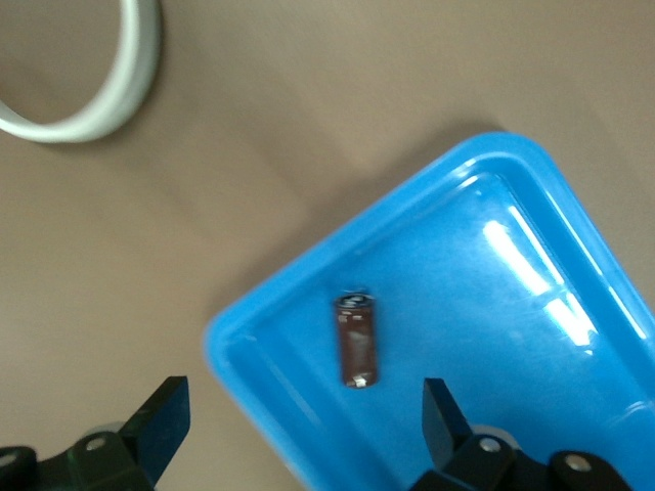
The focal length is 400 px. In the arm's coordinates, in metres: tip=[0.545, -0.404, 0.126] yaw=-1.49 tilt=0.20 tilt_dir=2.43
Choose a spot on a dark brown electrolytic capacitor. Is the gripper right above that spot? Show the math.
Dark brown electrolytic capacitor: at (353, 309)
Spot straight below the gripper: (338, 305)
Error right in the image ≈ 0.010 m
Error up in the image ≈ -0.001 m
Image right, in the arm's axes = (cos(yaw), sin(yaw)) = (cos(-1.49), sin(-1.49)) = (0.081, -0.997)
Image up, in the arm's axes = (-sin(yaw), cos(yaw)) = (0.997, 0.081)
Move = error right × image right + error up × image up = 0.010 × (0.081, -0.997) + (-0.001) × (0.997, 0.081) = (0.000, -0.010) m
Target = tip + move = (0.545, -0.404) + (0.000, -0.010) = (0.545, -0.414) m
Distance to move = √(0.000² + (-0.010)²) = 0.010 m
Lined up (within 0.02 m)? 0.010 < 0.02, so yes
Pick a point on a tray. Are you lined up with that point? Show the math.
Tray: at (506, 299)
Spot straight below the gripper: (338, 305)
Error right in the image ≈ 0.113 m
Error up in the image ≈ 0.002 m
Image right, in the arm's axes = (cos(yaw), sin(yaw)) = (cos(-1.49), sin(-1.49)) = (0.081, -0.997)
Image up, in the arm's axes = (-sin(yaw), cos(yaw)) = (0.997, 0.081)
Move = error right × image right + error up × image up = 0.113 × (0.081, -0.997) + 0.002 × (0.997, 0.081) = (0.011, -0.112) m
Target = tip + move = (0.545, -0.404) + (0.011, -0.112) = (0.556, -0.516) m
Distance to move = √(0.011² + (-0.112)²) = 0.113 m
Lined up (within 0.02 m)? 0.113 ≥ 0.02, so no
